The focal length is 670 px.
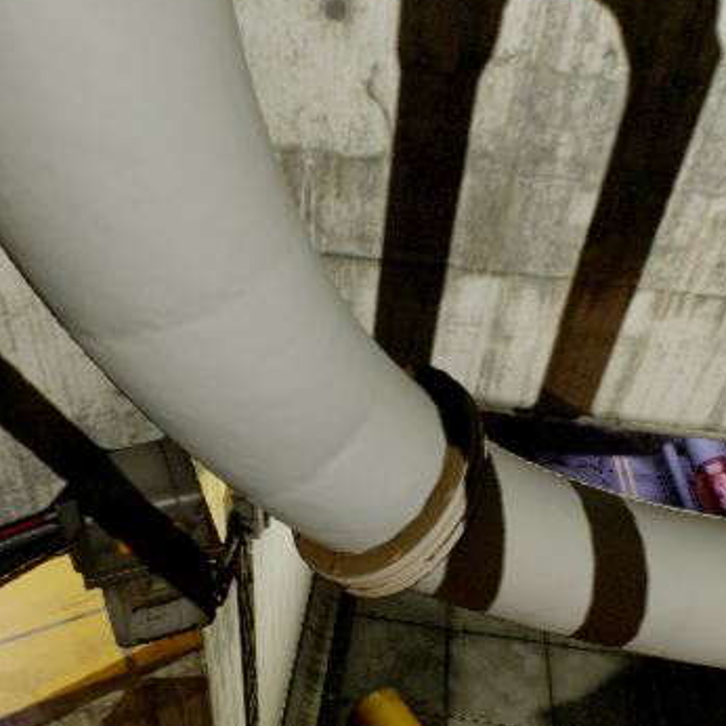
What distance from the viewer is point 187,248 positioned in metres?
1.08

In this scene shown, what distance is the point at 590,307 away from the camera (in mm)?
2155

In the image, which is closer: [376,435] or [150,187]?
[150,187]

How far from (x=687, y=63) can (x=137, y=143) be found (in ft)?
4.74

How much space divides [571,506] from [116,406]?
5.52ft

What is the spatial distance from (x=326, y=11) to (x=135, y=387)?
3.70 ft

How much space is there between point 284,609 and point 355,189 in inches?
225

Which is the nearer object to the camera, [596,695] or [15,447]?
[15,447]

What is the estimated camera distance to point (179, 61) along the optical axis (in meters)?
0.97

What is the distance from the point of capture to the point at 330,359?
1.36 m

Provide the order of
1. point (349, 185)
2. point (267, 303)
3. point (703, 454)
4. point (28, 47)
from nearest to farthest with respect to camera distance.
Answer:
point (28, 47) < point (267, 303) < point (349, 185) < point (703, 454)

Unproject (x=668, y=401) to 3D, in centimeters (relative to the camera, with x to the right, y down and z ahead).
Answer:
(101, 15, 229)

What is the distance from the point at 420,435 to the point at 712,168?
1.08 meters

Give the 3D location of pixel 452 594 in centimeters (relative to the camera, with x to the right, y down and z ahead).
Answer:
(25, 67, 185)

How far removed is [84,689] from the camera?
127 inches

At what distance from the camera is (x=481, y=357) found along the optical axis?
228 centimetres

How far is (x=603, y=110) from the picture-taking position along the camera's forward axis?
1886mm

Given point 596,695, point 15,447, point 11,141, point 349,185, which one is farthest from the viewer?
point 596,695

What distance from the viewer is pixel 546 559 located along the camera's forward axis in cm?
185

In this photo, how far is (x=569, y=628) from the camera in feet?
6.54

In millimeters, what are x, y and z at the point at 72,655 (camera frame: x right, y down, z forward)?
(-1435, 1446, 3060)

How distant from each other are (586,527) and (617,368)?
581mm

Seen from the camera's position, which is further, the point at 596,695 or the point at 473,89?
the point at 596,695
